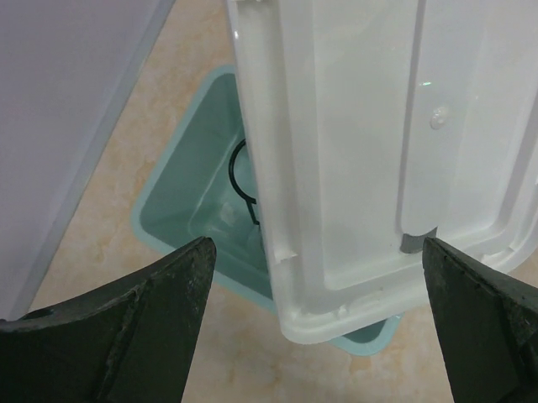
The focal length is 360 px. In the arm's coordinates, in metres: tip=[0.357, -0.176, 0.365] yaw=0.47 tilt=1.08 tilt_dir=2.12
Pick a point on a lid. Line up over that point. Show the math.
Lid: at (419, 102)
Where the gripper would land: (335, 257)
Gap right in the image ≈ 0.049 m
Gap up in the image ≈ 0.076 m
Image right, in the arm's axes = (cos(yaw), sin(yaw)) = (cos(0.47), sin(0.47)) = (0.892, 0.453)
Image up, in the arm's axes = (-sin(yaw), cos(yaw)) = (-0.453, 0.892)
Move = gap right × image right + gap up × image up = 0.049 × (0.892, 0.453) + 0.076 × (-0.453, 0.892) = (0.009, 0.090) m
New position = tip + move = (0.357, -0.176) + (0.009, 0.090) = (0.366, -0.086) m
Distance to move = √(0.009² + 0.090²) = 0.090 m
Lined up before moving (within 0.02 m)? 0.090 ≥ 0.02, so no
